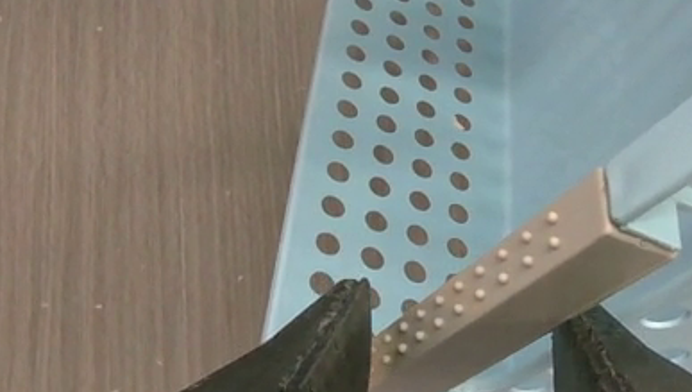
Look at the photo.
### Estimate the camera's range to the surface at (269,253). Report lengths in metres. No need to be exact.
0.39 m.

### Would you say the surface at (31,317) or the surface at (642,247) is farther from the camera?
The surface at (31,317).

### Looking at this photo, what's the depth of the surface at (442,262)? Report lengths in metres. No need to be exact.
0.25 m.

### Depth to the surface at (583,188), please. Report lengths in metres. No need to be exact.
0.11 m.

### What distance separates the surface at (655,376) from the camera? Report lengths in metres. No need to be exact.
0.09 m.

### Give the depth of the surface at (556,22) relative to the camera. Report lengths in metres. No need to be exact.
0.29 m.

